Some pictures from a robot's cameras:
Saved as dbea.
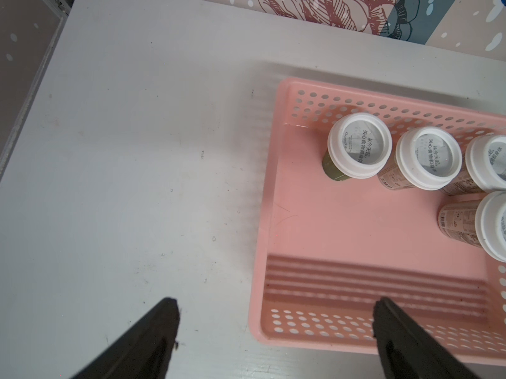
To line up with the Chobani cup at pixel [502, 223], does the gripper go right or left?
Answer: right
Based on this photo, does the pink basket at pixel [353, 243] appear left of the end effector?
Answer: No
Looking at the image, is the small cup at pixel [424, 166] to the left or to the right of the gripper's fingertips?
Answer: right
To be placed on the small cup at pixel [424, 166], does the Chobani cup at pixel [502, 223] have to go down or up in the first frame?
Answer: up
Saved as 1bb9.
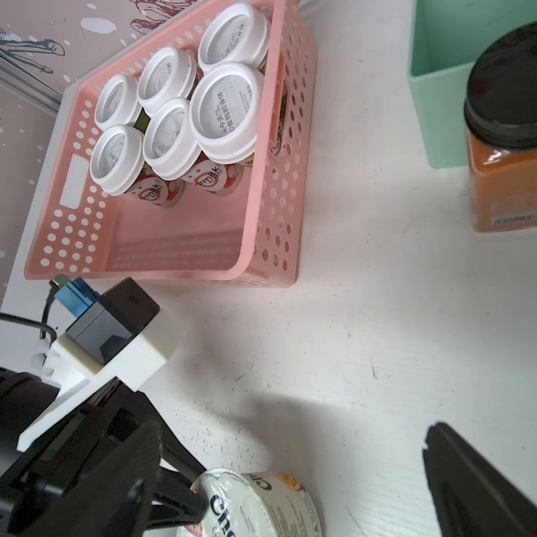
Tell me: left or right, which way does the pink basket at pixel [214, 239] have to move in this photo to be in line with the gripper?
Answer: right
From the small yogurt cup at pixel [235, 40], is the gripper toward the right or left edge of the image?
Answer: right
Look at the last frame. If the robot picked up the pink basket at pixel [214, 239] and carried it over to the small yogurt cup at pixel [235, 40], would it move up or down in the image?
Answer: up
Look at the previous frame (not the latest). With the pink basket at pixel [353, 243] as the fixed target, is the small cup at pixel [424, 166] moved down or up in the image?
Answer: down
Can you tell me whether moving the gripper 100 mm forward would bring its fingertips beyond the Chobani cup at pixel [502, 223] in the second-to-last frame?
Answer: No
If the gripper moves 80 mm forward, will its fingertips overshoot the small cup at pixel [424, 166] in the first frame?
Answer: No
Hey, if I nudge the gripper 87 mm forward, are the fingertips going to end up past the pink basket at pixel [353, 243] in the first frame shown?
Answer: No
